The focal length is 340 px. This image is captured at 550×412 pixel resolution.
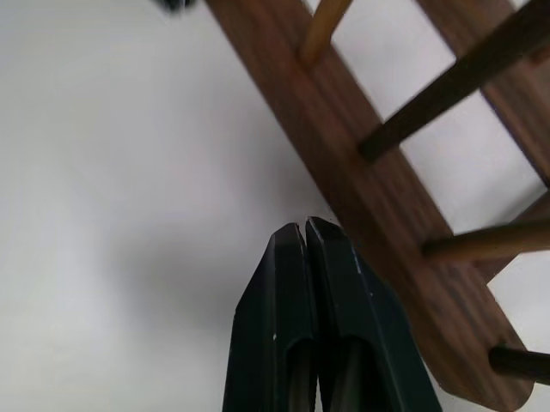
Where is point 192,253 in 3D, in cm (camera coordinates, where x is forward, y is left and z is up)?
(10.8, 2.5, -1.5)

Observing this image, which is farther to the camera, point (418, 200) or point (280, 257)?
point (418, 200)

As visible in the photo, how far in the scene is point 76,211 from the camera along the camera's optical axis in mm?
103

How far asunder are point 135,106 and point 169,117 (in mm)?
12

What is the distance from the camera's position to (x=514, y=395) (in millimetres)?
102

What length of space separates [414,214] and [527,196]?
79 millimetres

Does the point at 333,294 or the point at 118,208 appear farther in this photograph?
the point at 118,208

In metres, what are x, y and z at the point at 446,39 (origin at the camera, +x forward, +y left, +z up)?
(0.156, -0.081, 0.078)

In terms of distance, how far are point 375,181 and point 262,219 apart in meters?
0.039

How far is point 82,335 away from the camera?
0.315 feet

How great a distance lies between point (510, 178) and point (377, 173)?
0.084 m

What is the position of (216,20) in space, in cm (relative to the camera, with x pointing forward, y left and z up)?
(13.1, 2.1, 7.2)

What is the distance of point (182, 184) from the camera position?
0.369 ft

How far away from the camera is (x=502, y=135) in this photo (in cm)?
15.5

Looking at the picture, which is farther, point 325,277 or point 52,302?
point 52,302

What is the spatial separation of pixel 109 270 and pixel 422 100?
0.097 metres

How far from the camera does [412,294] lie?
0.107 metres

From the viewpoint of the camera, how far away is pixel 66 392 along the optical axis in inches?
3.63

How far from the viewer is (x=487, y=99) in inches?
6.11

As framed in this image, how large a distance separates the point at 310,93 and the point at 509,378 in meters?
0.108

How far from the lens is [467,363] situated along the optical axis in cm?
10.3
